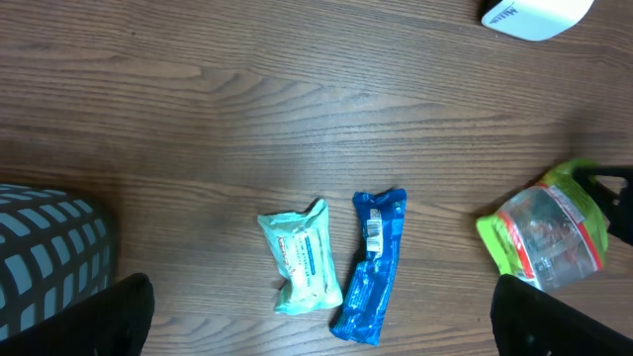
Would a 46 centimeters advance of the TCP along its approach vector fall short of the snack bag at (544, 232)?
No.

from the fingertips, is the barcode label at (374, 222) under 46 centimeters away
Yes.

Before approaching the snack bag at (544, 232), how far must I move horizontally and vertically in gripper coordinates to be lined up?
The sideways and vertical offset from the gripper's axis to the snack bag at (544, 232) is 25.7 centimeters right and 14.1 centimeters down.

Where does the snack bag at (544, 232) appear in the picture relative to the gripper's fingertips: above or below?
In the picture, the snack bag at (544, 232) is above the gripper's fingertips.

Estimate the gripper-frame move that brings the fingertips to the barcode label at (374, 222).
Move 6.3 centimeters right, 12.8 centimeters down and 22.7 centimeters forward.

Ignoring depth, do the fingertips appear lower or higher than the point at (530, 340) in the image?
The fingertips are higher in the image.

